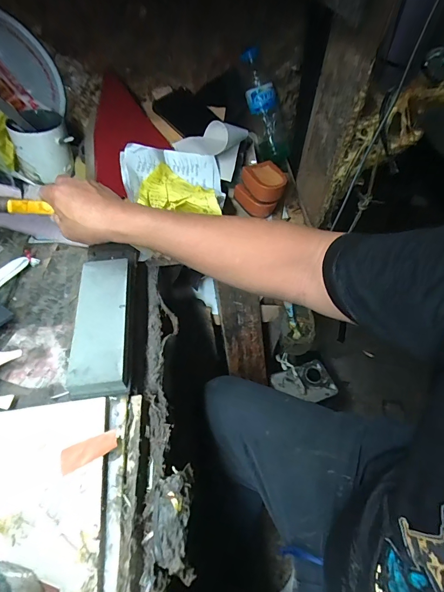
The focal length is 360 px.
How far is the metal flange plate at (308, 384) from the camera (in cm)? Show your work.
Edge pixels: (272, 386), (332, 379)
Actual size ≈ 15.4 cm
Apparent size = √((332 - 272)² + (386 - 379)²) = 60 px
Distance from the camera = focal length · actual size / apparent size = 360 · 15.4 / 60 = 92.4 cm
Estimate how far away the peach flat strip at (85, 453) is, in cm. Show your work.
Edge pixels: (60, 465), (116, 436)
Actual size ≈ 6.2 cm
Apparent size = √((116 - 60)² + (465 - 436)²) = 63 px
Distance from the camera = focal length · actual size / apparent size = 360 · 6.2 / 63 = 35.4 cm
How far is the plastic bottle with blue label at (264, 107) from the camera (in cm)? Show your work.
Edge pixels: (251, 47), (281, 167)
Actual size ≈ 22.7 cm
Apparent size = √((281 - 251)² + (167 - 47)²) = 124 px
Distance from the camera = focal length · actual size / apparent size = 360 · 22.7 / 124 = 65.9 cm
